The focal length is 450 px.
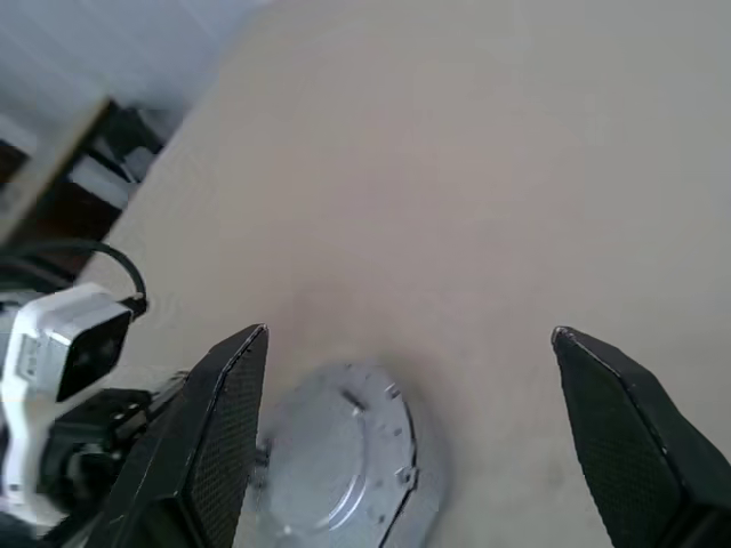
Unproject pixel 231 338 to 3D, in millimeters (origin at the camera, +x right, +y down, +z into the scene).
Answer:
(-27, 14, 95)

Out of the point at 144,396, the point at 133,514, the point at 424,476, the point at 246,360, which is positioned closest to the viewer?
the point at 133,514

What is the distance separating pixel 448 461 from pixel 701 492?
158 mm

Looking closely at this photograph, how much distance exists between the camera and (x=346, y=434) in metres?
0.201

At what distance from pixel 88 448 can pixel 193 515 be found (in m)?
0.181

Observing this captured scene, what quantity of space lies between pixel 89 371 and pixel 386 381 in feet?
0.466

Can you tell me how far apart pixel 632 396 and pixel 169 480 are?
0.072 meters

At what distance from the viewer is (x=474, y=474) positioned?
0.649ft

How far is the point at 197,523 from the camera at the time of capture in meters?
0.063

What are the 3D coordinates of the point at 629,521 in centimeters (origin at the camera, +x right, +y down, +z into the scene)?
(4.4, 4.0, 7.2)

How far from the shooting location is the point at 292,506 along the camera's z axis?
7.79 inches

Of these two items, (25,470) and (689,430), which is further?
(25,470)

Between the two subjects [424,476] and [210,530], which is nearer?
[210,530]

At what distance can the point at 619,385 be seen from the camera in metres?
0.076

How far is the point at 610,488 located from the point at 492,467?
0.125 m

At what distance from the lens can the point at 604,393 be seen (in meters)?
0.081

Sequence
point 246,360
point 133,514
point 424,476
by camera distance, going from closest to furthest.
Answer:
point 133,514 → point 246,360 → point 424,476

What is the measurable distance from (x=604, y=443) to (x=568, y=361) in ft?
0.062

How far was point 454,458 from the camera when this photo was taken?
8.14 inches

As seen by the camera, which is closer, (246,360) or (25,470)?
(246,360)

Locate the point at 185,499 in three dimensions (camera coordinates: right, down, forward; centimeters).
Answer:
(-2.4, 3.1, 6.1)

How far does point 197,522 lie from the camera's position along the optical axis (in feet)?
0.208

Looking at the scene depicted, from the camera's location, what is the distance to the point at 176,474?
62 mm
